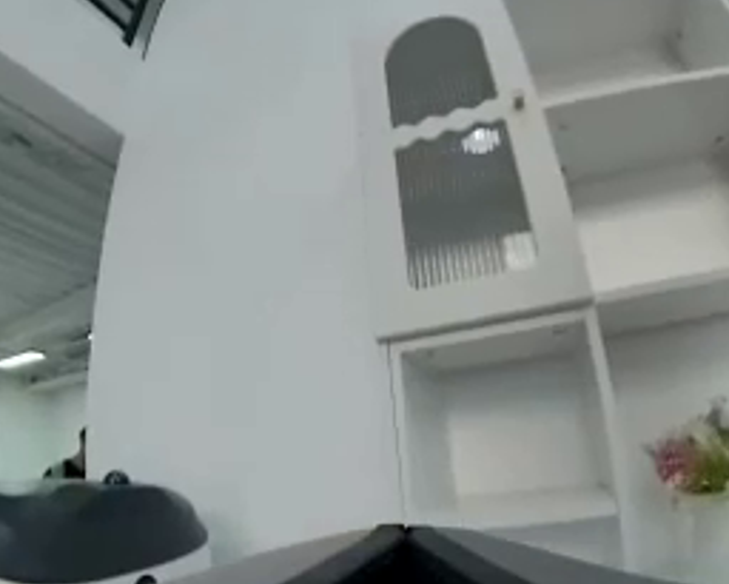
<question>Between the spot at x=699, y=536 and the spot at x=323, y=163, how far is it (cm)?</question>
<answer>I'd say 103.2 cm.</answer>
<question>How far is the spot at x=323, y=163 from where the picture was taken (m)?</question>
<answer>About 1.031 m.</answer>
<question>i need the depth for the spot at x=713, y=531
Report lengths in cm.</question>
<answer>It's roughly 39.9 cm from the lens.</answer>
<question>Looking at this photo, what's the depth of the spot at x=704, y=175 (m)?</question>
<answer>Roughly 0.674 m.</answer>
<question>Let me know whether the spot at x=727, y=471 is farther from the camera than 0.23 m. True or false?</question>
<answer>True.</answer>
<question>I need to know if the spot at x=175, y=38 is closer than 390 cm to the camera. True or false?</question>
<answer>True.</answer>
